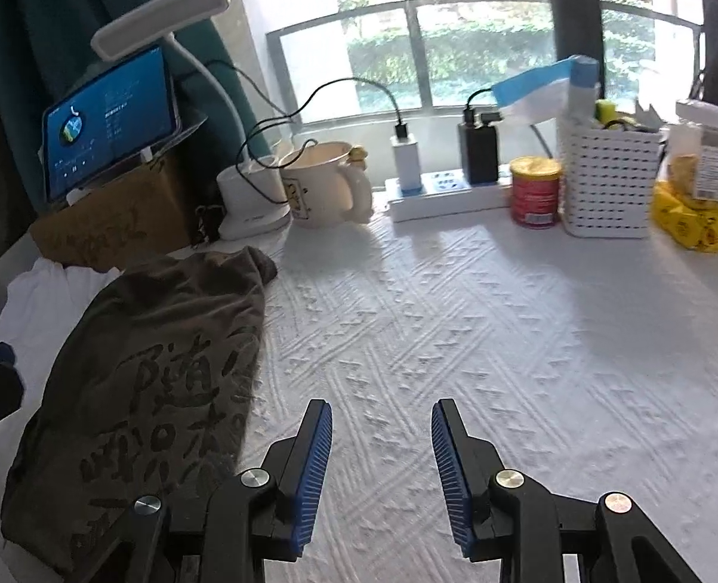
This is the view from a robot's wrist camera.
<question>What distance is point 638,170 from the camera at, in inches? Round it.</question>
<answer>10 inches</answer>
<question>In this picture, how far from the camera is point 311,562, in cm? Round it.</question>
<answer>15 centimetres</answer>
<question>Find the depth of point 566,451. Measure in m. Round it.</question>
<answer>0.17 metres</answer>
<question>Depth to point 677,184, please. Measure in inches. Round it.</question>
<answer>11 inches</answer>
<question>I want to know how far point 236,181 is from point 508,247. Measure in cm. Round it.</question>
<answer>35 centimetres</answer>
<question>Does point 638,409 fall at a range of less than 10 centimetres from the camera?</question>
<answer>no</answer>
